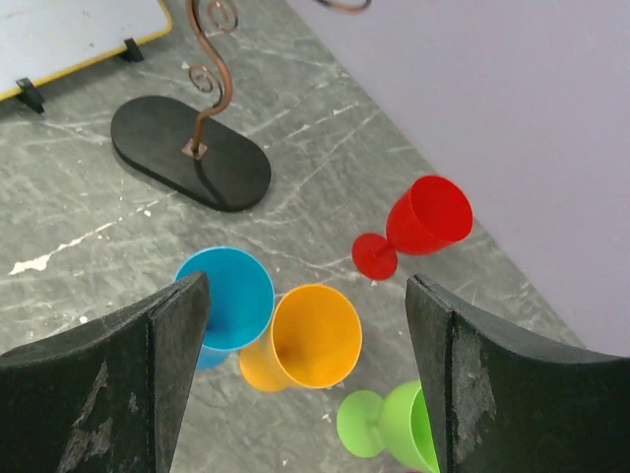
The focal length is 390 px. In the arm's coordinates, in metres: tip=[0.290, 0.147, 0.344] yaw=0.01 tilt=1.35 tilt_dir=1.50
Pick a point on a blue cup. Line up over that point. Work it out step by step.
Blue cup: at (241, 286)
Spot straight below the gripper: (239, 349)
Offset right in the picture ≈ 0.003 m
Offset up in the picture ≈ 0.065 m
Picture right, in the arm's axes = (cos(yaw), sin(yaw)) = (cos(0.01), sin(0.01)) = (1.000, 0.010)
Picture up, in the arm's axes = (-sin(yaw), cos(yaw)) = (-0.010, 1.000)
Move = offset right × picture right + offset up × picture up = 0.003 × (1.000, 0.010) + 0.065 × (-0.010, 1.000) = (0.002, 0.065) m
Target = tip + move = (0.290, 0.147) + (0.002, 0.065) = (0.292, 0.212) m
Distance to move = √(0.002² + 0.065²) = 0.065 m
Lined up before the move (within 0.02 m)? 0.065 ≥ 0.02, so no
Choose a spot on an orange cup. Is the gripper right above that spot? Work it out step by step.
Orange cup: at (309, 347)
Spot straight below the gripper: (239, 349)
Offset right in the picture ≈ 0.083 m
Offset up in the picture ≈ 0.020 m
Picture right, in the arm's axes = (cos(yaw), sin(yaw)) = (cos(0.01), sin(0.01)) = (1.000, 0.010)
Picture up, in the arm's axes = (-sin(yaw), cos(yaw)) = (-0.010, 1.000)
Move = offset right × picture right + offset up × picture up = 0.083 × (1.000, 0.010) + 0.020 × (-0.010, 1.000) = (0.083, 0.021) m
Target = tip + move = (0.290, 0.147) + (0.083, 0.021) = (0.373, 0.168) m
Distance to move = √(0.083² + 0.021²) = 0.086 m
Lined up (within 0.02 m)? 0.086 ≥ 0.02, so no
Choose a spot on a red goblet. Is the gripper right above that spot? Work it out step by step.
Red goblet: at (423, 206)
Spot straight below the gripper: (239, 349)
Offset right in the picture ≈ 0.216 m
Offset up in the picture ≈ 0.194 m
Picture right, in the arm's axes = (cos(yaw), sin(yaw)) = (cos(0.01), sin(0.01)) = (1.000, 0.010)
Picture up, in the arm's axes = (-sin(yaw), cos(yaw)) = (-0.010, 1.000)
Move = offset right × picture right + offset up × picture up = 0.216 × (1.000, 0.010) + 0.194 × (-0.010, 1.000) = (0.214, 0.196) m
Target = tip + move = (0.290, 0.147) + (0.214, 0.196) = (0.504, 0.343) m
Distance to move = √(0.214² + 0.196²) = 0.290 m
Lined up (within 0.02 m)? 0.290 ≥ 0.02, so no
